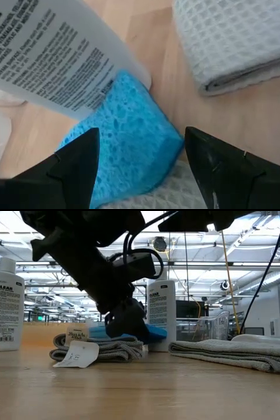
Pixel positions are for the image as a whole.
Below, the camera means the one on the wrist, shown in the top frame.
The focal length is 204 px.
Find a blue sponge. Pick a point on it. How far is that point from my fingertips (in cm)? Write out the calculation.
Where the fingertips would meet: at (140, 133), depth ≈ 11.0 cm
Blue sponge: at (126, 139), depth ≈ 12.5 cm
Forward = object depth - fingertip depth = 12.5 - 11.0 = 1.5 cm
Right of the fingertips ≈ -0.7 cm
Down from the fingertips ≈ 0.7 cm
Distance = √(forward² + right² + down²) = √(1.5² + (-0.7)² + 0.7²) = 1.8 cm
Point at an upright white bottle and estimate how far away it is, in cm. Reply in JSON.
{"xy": [32, 52], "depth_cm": 9.9}
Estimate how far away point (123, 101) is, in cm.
13.2
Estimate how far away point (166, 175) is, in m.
0.129
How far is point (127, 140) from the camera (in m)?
0.125
